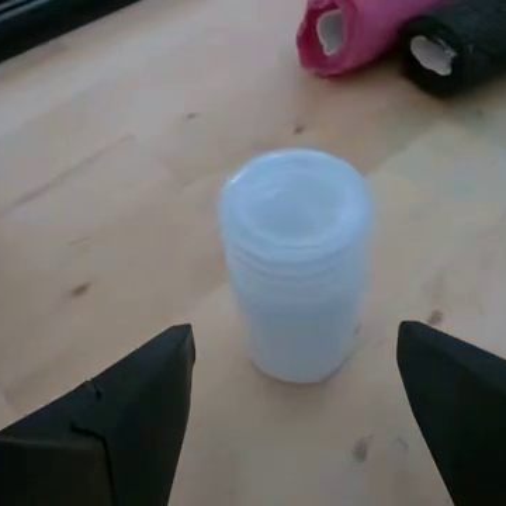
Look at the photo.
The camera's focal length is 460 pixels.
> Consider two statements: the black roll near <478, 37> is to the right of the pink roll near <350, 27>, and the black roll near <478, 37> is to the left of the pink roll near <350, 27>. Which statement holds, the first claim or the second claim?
the first claim
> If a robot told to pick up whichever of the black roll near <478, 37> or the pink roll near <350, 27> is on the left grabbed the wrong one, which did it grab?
the black roll
